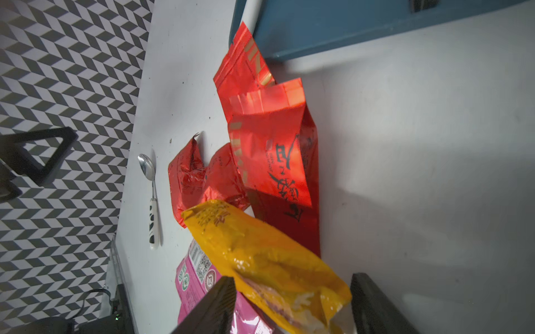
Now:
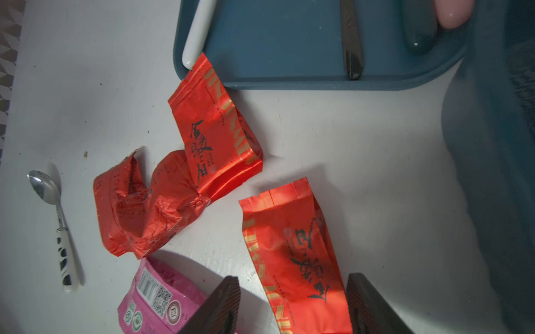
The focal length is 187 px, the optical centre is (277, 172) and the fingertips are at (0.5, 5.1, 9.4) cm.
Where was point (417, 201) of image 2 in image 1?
out of view
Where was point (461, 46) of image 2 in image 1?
out of view
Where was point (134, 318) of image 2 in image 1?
[184, 278]
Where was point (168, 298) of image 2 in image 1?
[208, 266]
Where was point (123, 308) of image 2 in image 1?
[179, 269]
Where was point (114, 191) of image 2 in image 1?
[180, 165]
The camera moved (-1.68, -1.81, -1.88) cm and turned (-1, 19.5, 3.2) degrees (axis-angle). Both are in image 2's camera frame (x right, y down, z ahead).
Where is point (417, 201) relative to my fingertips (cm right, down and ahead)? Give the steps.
In image 1: out of view, so can't triangulate
Estimated depth ≈ 10.8 cm
Right of the camera ≈ 8.1 cm
Down from the camera ≈ 1.5 cm
From the fingertips = (right, down, depth) - fingertips = (8.1, 1.5, 10.8) - (0.5, 5.1, 9.4) = (7.6, -3.6, 1.4) cm
Would closing now pinch that exact spot? no
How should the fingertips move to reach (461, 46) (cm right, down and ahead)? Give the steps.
In image 1: out of view, so can't triangulate
Estimated depth ≈ 9.9 cm
Right of the camera ≈ 9.8 cm
Down from the camera ≈ -6.3 cm
From the fingertips = (right, down, depth) - fingertips = (9.8, -6.3, 9.9) - (0.5, 5.1, 9.4) = (9.3, -11.4, 0.5) cm
Would closing now pinch that exact spot? no
